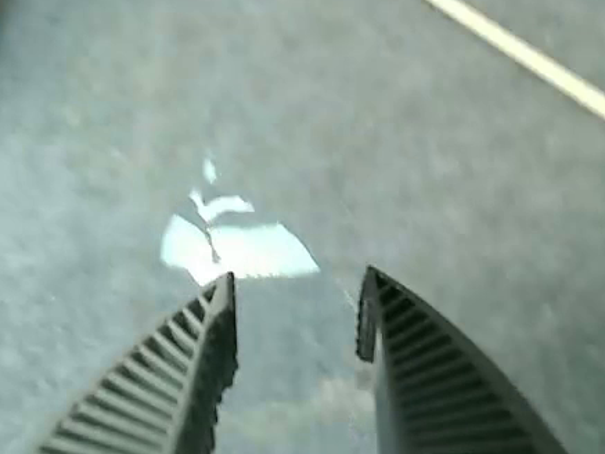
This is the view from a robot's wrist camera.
1. What is the distance between the spot at pixel (537,54) and the slanted chopstick at (537,65), measured point to point, in centimeters? Digits only.
0.5
2. How far off is the slanted chopstick at (537,65) from whoever took this picture, in centimeters? Digits only.
22.8
3. In this photo, does the pale blue scrap at (240,249) lie less than 60 cm from the point the shot was taken from? Answer yes or no.
Yes.
4. The spot at pixel (316,449): more than 8.5 cm from the lens or not? Answer yes or no.
Yes.
5. The pale blue scrap at (240,249) is how far from the spot at pixel (316,449), in centimeters? Digits only.
8.0
6. Depth comparison between the spot at pixel (427,211) and the spot at pixel (176,231): which is farther?
spot at pixel (176,231)
7. Looking from the camera, how much further away is the spot at pixel (118,260) than the spot at pixel (537,54), in centimeters? Digits only.
3.9
